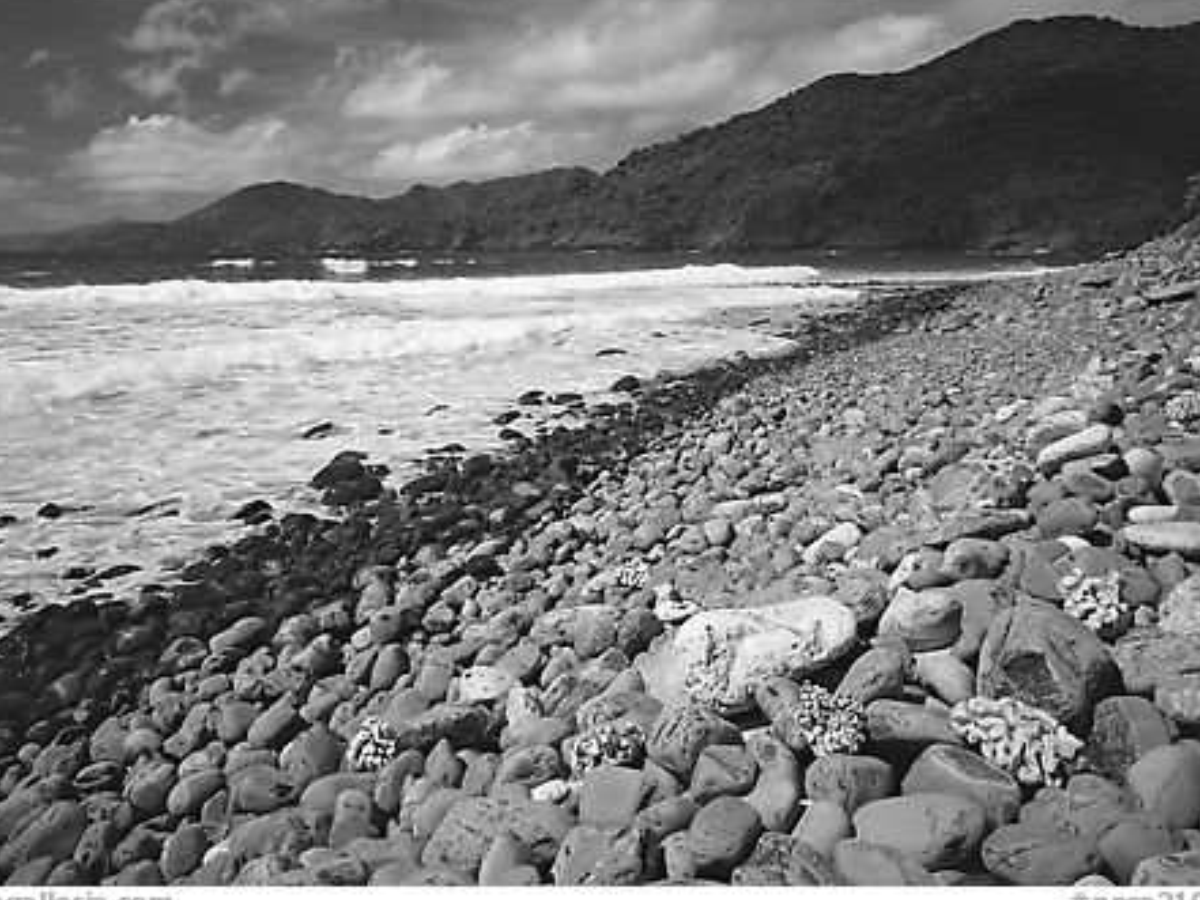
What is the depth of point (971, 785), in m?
1.940
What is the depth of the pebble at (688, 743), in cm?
213.1
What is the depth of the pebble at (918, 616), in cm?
229.4
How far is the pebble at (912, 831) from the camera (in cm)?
186.8
